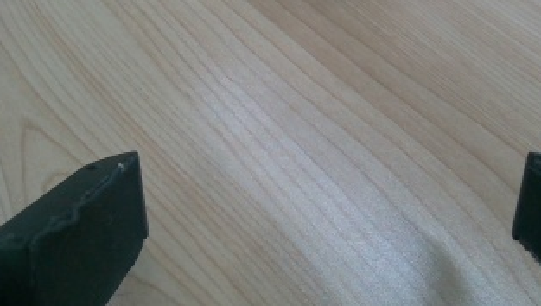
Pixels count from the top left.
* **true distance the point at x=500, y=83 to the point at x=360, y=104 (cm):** 6
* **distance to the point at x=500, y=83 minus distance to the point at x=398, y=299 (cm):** 4
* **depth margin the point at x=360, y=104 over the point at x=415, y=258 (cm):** 3
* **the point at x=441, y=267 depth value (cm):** 12
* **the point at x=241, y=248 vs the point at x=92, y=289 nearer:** point at x=92, y=289
